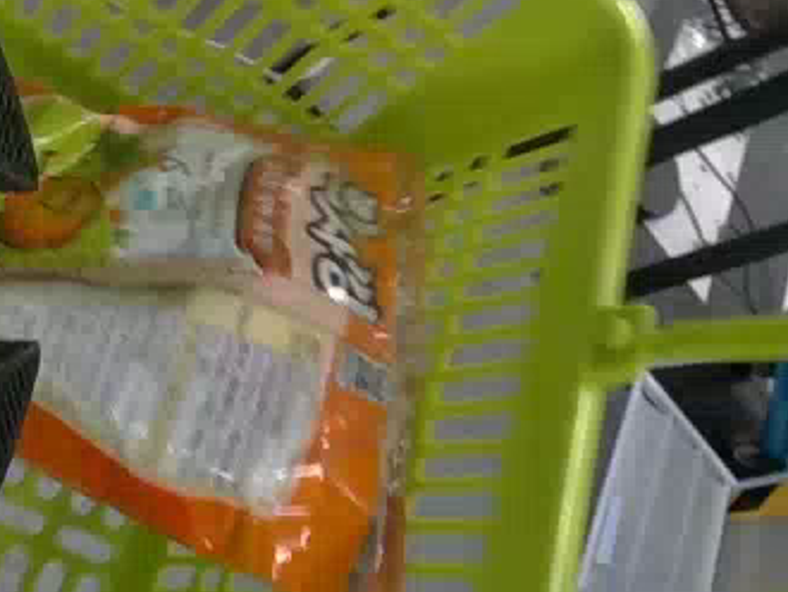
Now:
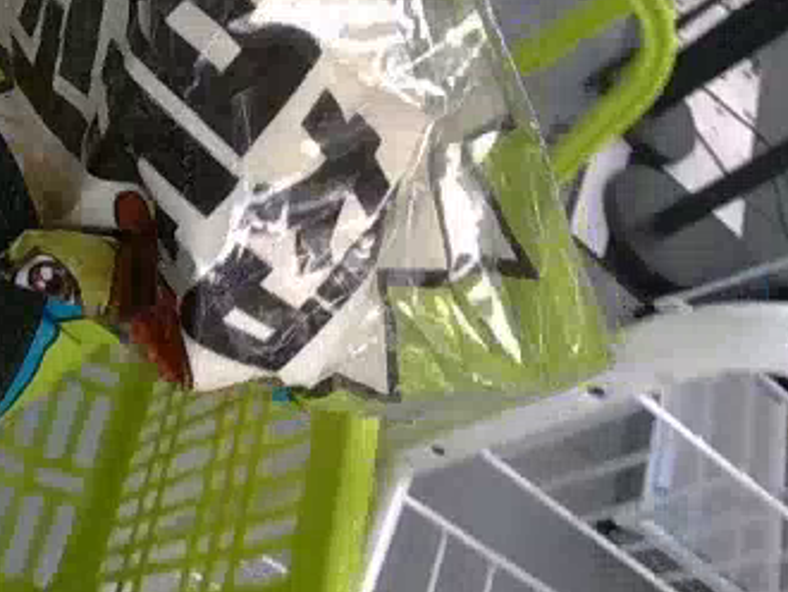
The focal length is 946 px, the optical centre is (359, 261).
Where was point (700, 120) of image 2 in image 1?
[685, 177]
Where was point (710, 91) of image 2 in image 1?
[700, 152]
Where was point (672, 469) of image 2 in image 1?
[611, 546]
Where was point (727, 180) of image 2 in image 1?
[709, 253]
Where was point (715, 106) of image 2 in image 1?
[701, 164]
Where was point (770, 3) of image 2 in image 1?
[786, 84]
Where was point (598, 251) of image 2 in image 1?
hidden
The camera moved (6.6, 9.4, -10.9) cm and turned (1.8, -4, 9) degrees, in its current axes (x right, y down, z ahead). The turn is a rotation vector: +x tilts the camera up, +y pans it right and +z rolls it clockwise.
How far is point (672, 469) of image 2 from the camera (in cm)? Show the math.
In image 1: (611, 546)
Lens distortion: small
Corrected for the turn = (611, 546) rotated by (-1.8, 4, -9) degrees = (731, 536)
Parallax in y = 536 − 469 = 67 px
Pixels from centre = 536 − 261 = 275 px
Depth = (focal length × move down − pixels from centre × move ahead) ÷ parallax = (946 × 9.4 − 275 × (-10.9)) ÷ 67 = (8892.4 − (-2997.5)) ÷ 67 = 11889.9 ÷ 67 = 177.5 cm
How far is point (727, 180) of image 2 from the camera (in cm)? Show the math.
In image 1: (709, 253)
Lens distortion: small
Corrected for the turn = (709, 253) rotated by (-1.8, 4, -9) degrees = (782, 221)
Parallax in x = 782 − 727 = 55 px
Pixels from centre = 782 − 359 = 423 px
Depth = (focal length × move right − pixels from centre × move ahead) ÷ parallax = (946 × 6.6 − 423 × (-10.9)) ÷ 55 = (6243.6 − (-4610.7)) ÷ 55 = 10854.3 ÷ 55 = 197.4 cm
